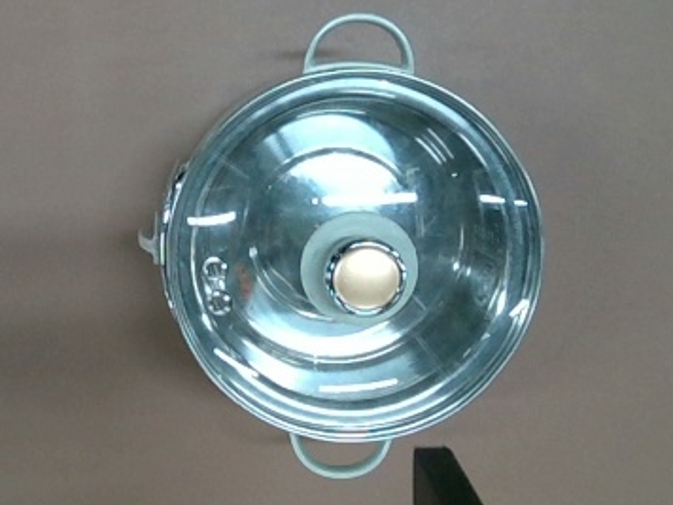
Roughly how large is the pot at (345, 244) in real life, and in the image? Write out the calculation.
Physical size ≈ 24.0 cm
Opposite edges: (218, 383), (488, 123)
Apparent size = √((488 − 218)² + (383 − 123)²) = 375 px
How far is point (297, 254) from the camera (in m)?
0.556
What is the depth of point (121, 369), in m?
0.612
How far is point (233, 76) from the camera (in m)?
0.587
